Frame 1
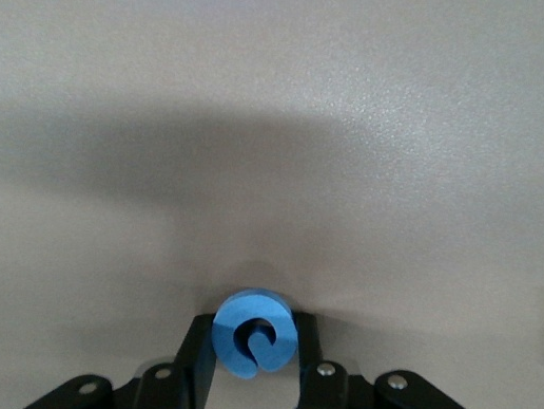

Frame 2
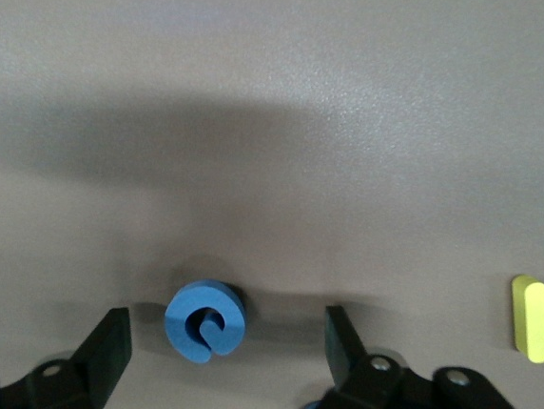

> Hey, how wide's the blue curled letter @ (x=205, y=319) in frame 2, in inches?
1.3 in
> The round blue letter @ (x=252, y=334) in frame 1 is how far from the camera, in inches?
5.6 in
